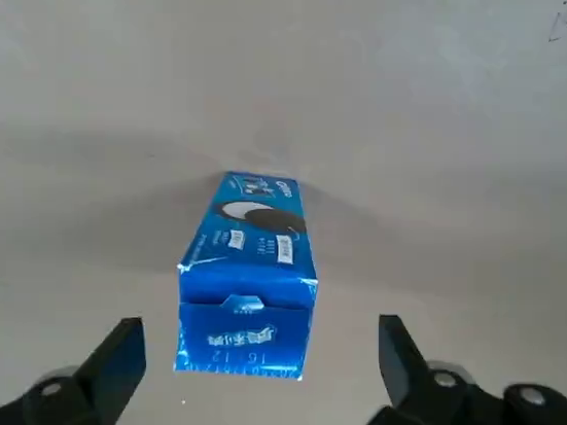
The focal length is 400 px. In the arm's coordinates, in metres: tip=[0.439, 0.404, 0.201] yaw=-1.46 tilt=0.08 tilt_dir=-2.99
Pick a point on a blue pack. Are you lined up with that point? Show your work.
Blue pack: pixel (248, 281)
Where the gripper would land: (267, 299)
Offset right in the image ≈ -0.008 m
Offset up in the image ≈ 0.008 m
Image right, in the arm's axes = (cos(yaw), sin(yaw)) = (cos(-1.46), sin(-1.46)) = (0.111, -0.994)
Image up, in the arm's axes = (-sin(yaw), cos(yaw)) = (0.994, 0.111)
Move = offset right × image right + offset up × image up = -0.008 × (0.111, -0.994) + 0.008 × (0.994, 0.111) = (0.007, 0.009) m
Target = tip + move = (0.439, 0.404) + (0.007, 0.009) = (0.446, 0.413) m
Length of the move = √(0.007² + 0.009²) = 0.011 m
Lined up (within 0.02 m)? 0.011 < 0.02, so yes
